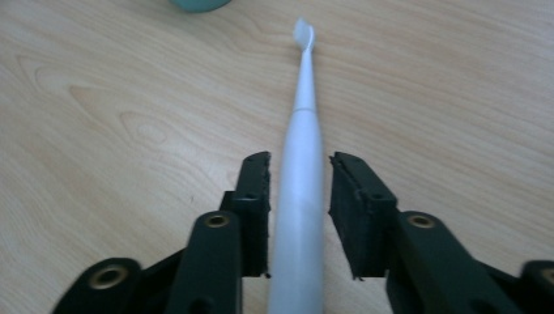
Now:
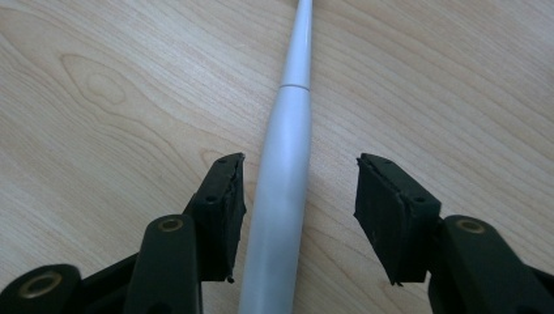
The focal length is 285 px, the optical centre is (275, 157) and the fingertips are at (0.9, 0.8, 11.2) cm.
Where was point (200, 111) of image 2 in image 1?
[227, 143]
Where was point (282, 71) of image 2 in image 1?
[293, 103]
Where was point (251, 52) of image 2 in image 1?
[267, 99]
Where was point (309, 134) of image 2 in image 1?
[319, 144]
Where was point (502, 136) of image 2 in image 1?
[495, 140]
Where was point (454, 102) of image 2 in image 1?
[443, 118]
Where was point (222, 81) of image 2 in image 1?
[245, 120]
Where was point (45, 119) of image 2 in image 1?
[100, 160]
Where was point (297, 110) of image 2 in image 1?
[308, 127]
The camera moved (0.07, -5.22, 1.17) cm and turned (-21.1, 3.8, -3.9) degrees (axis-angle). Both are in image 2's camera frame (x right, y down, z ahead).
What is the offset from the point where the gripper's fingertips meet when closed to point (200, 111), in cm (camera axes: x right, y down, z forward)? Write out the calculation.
Same point in image 1: (227, 143)
Lens distortion: small
With the camera's turn undone = (227, 143) rotated by (21.1, -3.8, 3.9) degrees = (207, 25)
Shift in y = 25 - 111 = -86 px
Pixels from centre = 25 - 157 = -132 px
Depth = (focal length * move down - pixels from centre * move ahead) / shift = (285 * (-5.22) - (-132) * 1.17) / (-86) = (-1487.7 - (-154.44)) / (-86) = -1333.26 / (-86) = 15.5 cm
Right of the camera = (x - centre x) * depth / focal length = (200 - 275) * 15.5 / 285 = -4.1 cm
Down from the camera = (y - centre y) * depth / focal length = (111 - 157) * 15.5 / 285 = -2.5 cm
Offset = (right, down, depth) - fingertips = (-4.1, -2.5, 15.5) - (0.9, 0.8, 11.2) = (-5.0, -3.3, 4.3) cm
Is that point where the fingertips would close? no
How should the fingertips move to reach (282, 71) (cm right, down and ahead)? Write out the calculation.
Same point in image 1: (293, 103)
Lens distortion: small
With the camera's turn undone = (293, 103) rotated by (21.1, -3.8, 3.9) degrees = (283, -19)
Shift in y = -19 - 71 = -90 px
Pixels from centre = -19 - 157 = -176 px
Depth = (focal length * move down - pixels from centre * move ahead) / shift = (285 * (-5.22) - (-176) * 1.17) / (-90) = (-1487.7 - (-205.92)) / (-90) = -1281.78 / (-90) = 14.2 cm
Right of the camera = (x - centre x) * depth / focal length = (282 - 275) * 14.2 / 285 = 0.3 cm
Down from the camera = (y - centre y) * depth / focal length = (71 - 157) * 14.2 / 285 = -4.3 cm
Offset = (right, down, depth) - fingertips = (0.3, -4.3, 14.2) - (0.9, 0.8, 11.2) = (-0.6, -5.1, 3.0) cm
Is that point where the fingertips would close? no
